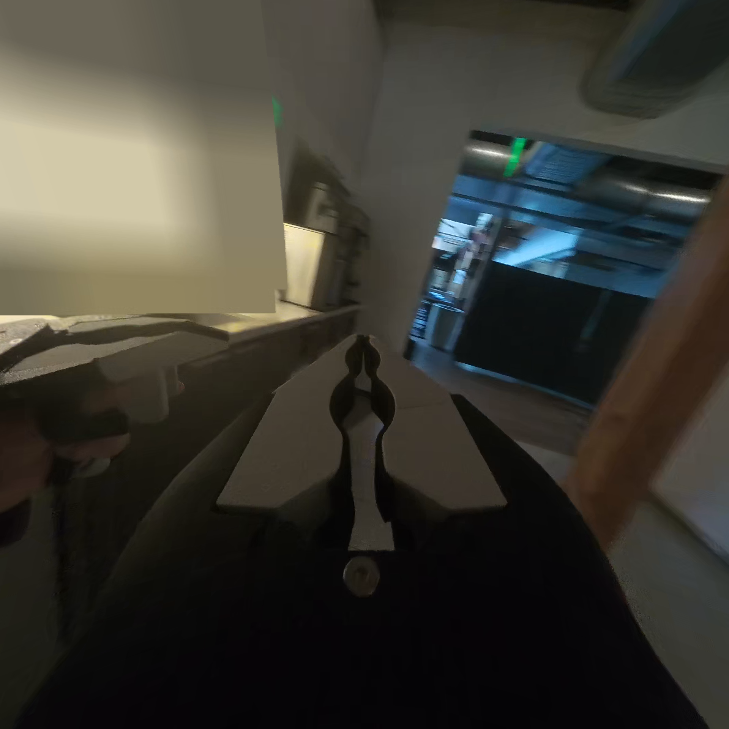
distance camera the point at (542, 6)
approximately 203.2 cm
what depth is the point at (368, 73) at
approximately 209.8 cm
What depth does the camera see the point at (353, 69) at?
approximately 189.5 cm
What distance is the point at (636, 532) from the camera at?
approximately 205.2 cm
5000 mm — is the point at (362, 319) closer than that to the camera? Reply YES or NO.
YES
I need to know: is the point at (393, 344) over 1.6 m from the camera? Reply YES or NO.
YES
